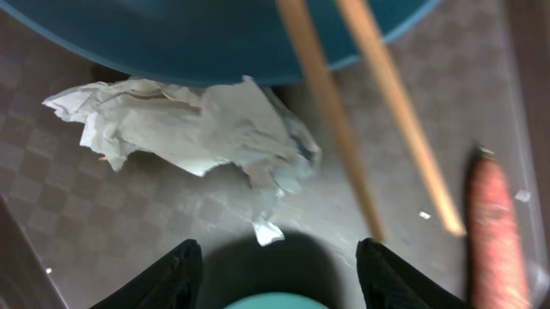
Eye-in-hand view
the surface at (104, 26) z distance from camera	10 centimetres
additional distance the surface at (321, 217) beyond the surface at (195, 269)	6 centimetres
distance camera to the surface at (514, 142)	16 centimetres
